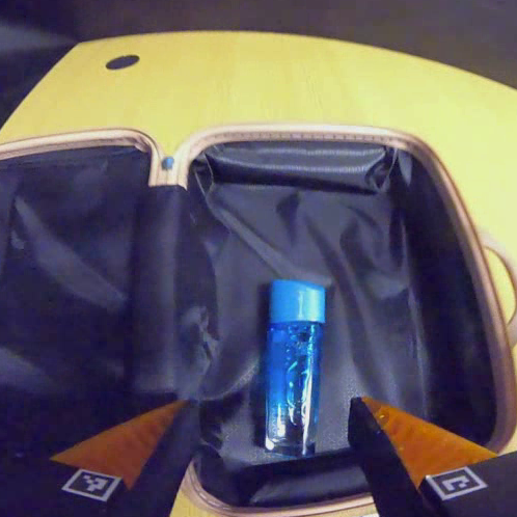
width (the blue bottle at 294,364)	4 cm
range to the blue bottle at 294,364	21 cm
